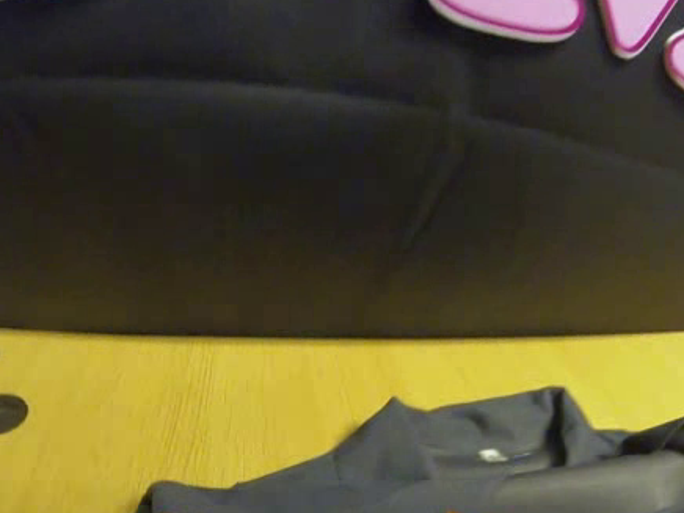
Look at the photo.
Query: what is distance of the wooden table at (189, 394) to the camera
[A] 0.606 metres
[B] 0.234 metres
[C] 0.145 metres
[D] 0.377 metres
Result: [D] 0.377 metres
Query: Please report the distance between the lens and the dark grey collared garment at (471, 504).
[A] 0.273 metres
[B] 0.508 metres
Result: [A] 0.273 metres
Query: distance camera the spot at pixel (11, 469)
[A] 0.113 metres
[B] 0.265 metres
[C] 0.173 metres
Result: [B] 0.265 metres
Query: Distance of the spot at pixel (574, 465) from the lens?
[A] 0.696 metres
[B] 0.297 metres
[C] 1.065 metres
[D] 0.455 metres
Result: [B] 0.297 metres
